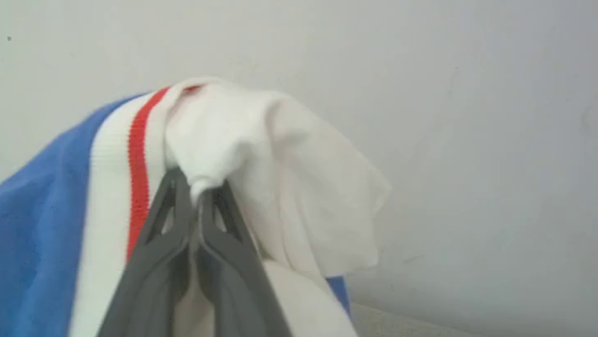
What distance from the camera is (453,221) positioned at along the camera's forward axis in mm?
529

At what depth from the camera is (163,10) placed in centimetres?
42.7

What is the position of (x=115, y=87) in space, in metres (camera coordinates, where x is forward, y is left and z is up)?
(0.502, 0.243, 0.106)

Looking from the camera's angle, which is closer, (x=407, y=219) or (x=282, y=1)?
(x=282, y=1)

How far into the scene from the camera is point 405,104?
450 millimetres

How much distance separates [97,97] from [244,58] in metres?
0.228

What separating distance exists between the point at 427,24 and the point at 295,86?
14.2 cm

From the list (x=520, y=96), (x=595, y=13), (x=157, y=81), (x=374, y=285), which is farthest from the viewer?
(x=374, y=285)

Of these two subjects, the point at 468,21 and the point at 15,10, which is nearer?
the point at 468,21

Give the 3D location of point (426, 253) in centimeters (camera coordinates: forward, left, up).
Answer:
(56.9, -15.4, -10.5)

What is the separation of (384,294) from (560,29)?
0.396 meters

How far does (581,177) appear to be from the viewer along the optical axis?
0.463m

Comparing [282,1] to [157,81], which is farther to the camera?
[157,81]

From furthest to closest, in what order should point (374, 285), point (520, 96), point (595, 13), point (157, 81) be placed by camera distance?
1. point (374, 285)
2. point (157, 81)
3. point (520, 96)
4. point (595, 13)

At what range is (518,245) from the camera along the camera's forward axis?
0.530 m

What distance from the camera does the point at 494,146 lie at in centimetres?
46.1

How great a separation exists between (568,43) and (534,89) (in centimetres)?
4.8

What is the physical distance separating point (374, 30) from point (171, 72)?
0.237 metres

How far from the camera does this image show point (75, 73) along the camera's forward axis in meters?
0.501

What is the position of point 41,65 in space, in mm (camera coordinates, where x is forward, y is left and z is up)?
(504, 359, 141)

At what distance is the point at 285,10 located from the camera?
0.409 m

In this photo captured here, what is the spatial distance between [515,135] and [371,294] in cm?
29.9

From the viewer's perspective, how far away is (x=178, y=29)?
439 mm
